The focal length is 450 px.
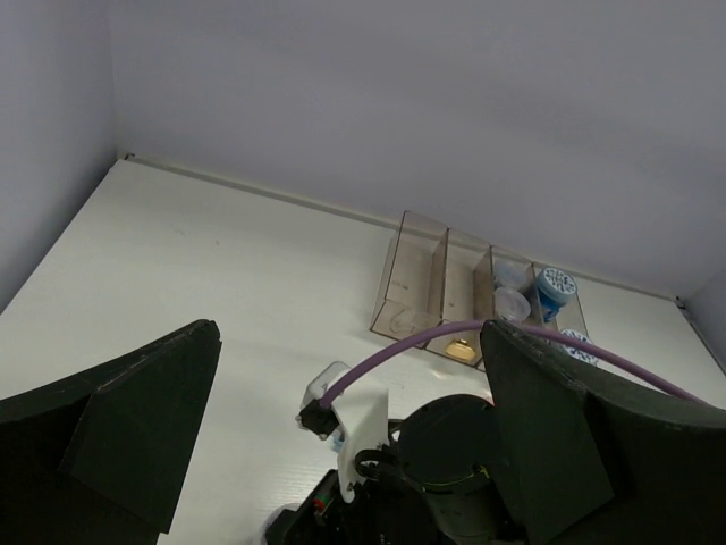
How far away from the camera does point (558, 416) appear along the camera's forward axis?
92 mm

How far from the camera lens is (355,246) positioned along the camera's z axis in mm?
718

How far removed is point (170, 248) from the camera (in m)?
0.590

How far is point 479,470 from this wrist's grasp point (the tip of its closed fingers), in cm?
10.7

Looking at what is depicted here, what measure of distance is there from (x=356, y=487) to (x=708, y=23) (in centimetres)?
74.6

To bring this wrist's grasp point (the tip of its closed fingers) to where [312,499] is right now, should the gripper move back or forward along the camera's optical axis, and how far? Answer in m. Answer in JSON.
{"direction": "forward", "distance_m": 0.127}

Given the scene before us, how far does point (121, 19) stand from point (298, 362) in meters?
0.513

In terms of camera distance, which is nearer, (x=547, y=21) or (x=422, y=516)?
(x=422, y=516)

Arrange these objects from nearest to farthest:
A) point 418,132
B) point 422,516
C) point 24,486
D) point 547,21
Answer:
point 24,486 < point 422,516 < point 547,21 < point 418,132

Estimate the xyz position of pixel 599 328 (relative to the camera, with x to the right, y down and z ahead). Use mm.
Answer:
(413, 87, 781)

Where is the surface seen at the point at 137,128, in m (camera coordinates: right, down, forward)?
(-0.360, -0.237, 0.694)

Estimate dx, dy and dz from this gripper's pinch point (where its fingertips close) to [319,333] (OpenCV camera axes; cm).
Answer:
(-5.5, 5.3, 42.5)

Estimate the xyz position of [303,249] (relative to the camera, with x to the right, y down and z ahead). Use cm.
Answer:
(-9.5, -4.5, 67.4)

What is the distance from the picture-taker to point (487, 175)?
760 millimetres

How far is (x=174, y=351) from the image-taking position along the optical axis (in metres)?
0.118

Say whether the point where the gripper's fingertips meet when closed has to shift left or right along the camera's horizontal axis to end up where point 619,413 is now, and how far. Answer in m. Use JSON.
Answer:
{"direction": "right", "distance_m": 0.046}

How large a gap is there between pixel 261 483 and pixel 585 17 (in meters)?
0.698

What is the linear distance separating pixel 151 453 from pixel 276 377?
0.413m

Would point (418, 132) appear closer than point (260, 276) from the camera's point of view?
No

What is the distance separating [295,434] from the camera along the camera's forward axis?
0.470 meters

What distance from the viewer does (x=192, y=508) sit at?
392 millimetres

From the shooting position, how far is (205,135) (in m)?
0.704

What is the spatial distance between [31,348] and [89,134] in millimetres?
317

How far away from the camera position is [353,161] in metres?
0.740

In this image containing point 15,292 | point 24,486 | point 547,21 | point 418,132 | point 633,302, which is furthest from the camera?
point 633,302

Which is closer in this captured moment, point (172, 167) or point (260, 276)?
point (260, 276)

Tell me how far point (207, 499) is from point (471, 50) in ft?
2.091
